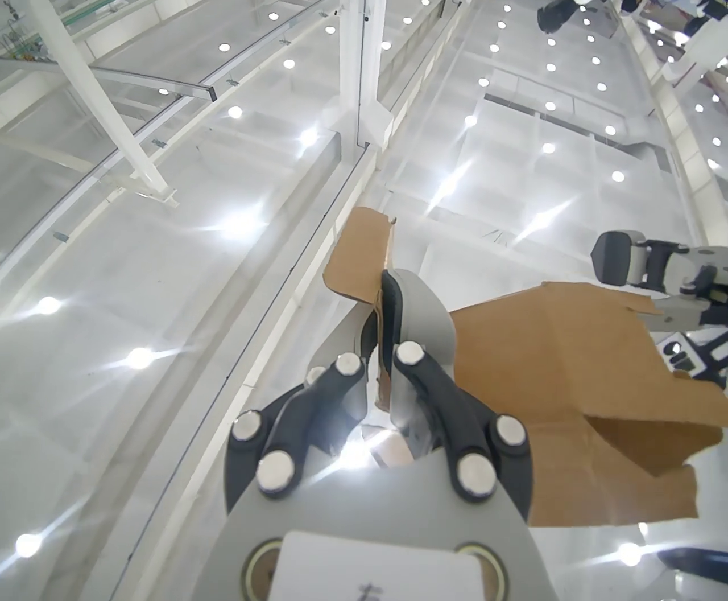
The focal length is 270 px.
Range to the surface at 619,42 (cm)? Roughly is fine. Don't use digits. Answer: five hundred thirty-eight centimetres
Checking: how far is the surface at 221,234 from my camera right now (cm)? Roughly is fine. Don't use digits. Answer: four hundred ten centimetres
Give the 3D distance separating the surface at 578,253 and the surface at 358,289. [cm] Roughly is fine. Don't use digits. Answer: five hundred fifteen centimetres
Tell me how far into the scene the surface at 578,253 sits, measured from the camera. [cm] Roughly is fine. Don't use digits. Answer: four hundred eighteen centimetres
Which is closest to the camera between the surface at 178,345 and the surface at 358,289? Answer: the surface at 358,289
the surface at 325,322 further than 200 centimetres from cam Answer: yep
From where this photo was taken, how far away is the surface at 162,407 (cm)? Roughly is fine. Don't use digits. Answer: three hundred thirty-eight centimetres
